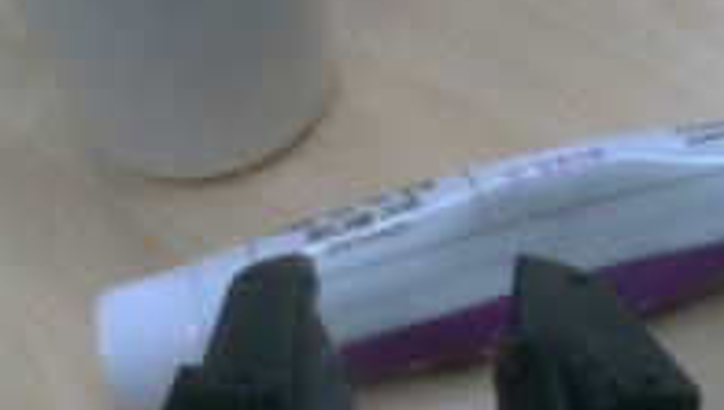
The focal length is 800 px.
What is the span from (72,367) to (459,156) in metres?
0.104

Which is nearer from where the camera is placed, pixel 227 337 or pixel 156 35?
pixel 227 337

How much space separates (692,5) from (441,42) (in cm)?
7.1

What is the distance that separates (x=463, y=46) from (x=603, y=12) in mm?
41

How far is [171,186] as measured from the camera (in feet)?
0.659

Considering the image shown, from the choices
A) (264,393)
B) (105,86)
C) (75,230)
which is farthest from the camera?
(75,230)

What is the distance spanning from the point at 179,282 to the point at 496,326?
6.1 cm

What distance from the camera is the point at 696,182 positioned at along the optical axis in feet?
0.508

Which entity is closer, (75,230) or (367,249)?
(367,249)

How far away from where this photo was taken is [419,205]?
0.503 ft

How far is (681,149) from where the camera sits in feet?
0.515

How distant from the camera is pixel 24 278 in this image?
0.612ft

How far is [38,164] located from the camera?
8.28 inches

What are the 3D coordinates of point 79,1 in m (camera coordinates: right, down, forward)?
(-0.054, -0.039, 0.155)

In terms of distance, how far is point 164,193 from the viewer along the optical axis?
200 mm

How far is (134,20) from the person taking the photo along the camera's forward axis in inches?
6.24

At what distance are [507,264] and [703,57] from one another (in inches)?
4.03

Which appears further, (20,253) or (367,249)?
(20,253)

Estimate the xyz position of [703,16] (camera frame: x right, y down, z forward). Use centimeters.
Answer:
(9.4, -5.1, 22.7)

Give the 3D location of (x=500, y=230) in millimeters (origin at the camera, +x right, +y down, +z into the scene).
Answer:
(26, 5, 153)

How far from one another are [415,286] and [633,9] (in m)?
0.127

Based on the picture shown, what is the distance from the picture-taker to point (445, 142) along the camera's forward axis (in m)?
0.205

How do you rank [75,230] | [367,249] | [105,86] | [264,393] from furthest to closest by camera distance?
[75,230] > [105,86] > [367,249] > [264,393]
